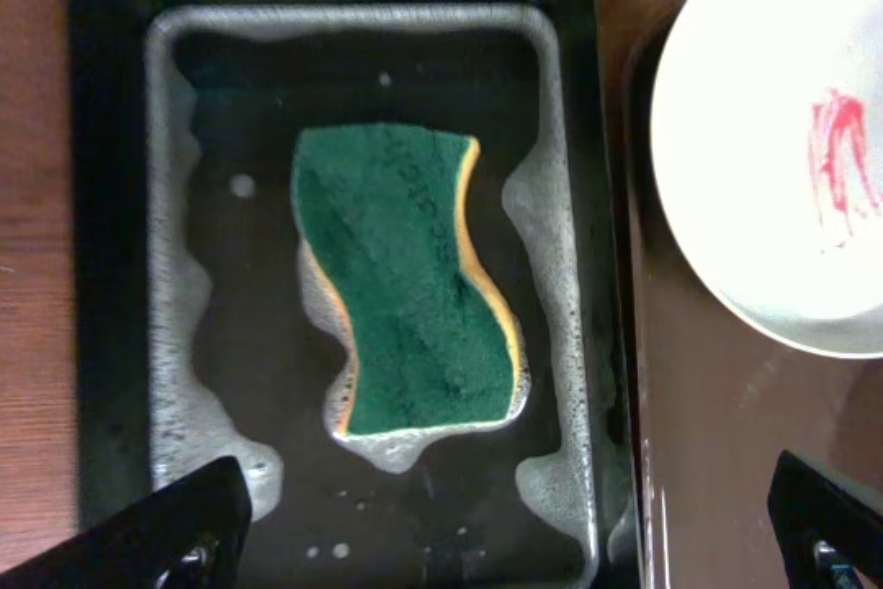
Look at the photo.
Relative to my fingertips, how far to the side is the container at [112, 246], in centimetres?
left by 16.0 centimetres
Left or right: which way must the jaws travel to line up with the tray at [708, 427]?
right
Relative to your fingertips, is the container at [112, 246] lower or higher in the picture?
higher
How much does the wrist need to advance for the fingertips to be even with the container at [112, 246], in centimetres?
~12.6 centimetres
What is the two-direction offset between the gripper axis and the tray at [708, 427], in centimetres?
right by 8.6 centimetres; down by 8.2 centimetres
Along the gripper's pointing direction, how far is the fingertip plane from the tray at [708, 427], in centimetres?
~11.3 centimetres
